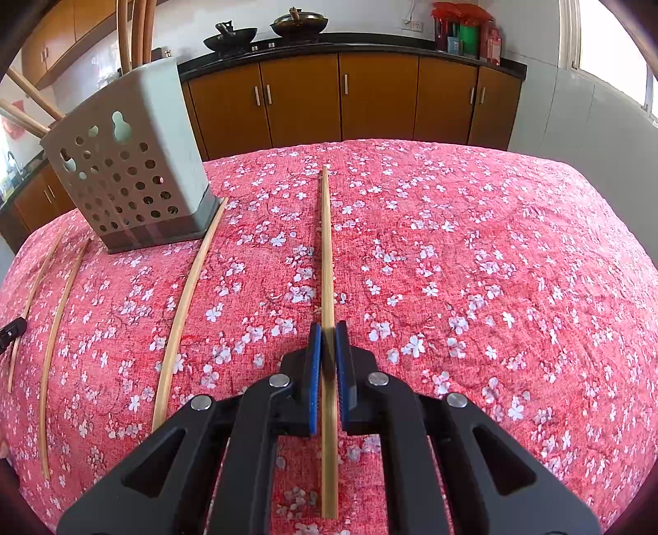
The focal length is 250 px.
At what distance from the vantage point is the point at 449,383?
0.345 feet

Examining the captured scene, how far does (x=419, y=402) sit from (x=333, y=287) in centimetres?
9.4

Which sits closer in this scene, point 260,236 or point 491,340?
point 491,340

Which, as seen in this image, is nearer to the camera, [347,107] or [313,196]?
[313,196]

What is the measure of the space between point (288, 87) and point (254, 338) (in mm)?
1262

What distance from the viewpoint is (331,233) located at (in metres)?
0.180

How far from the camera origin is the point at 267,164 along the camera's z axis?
25.7cm

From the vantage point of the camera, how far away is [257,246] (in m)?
0.174

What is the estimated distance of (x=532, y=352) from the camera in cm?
10.7

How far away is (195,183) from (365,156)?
7.07 inches

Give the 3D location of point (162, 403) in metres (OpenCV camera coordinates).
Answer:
(-0.088, 0.072, 0.099)

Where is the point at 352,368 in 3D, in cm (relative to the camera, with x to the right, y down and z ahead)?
(0.8, 3.3, 7.9)

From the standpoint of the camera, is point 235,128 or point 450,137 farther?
point 450,137

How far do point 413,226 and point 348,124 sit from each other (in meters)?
1.231

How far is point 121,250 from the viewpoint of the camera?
0.183 m

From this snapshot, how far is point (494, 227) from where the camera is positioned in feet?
0.589

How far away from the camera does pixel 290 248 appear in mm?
171
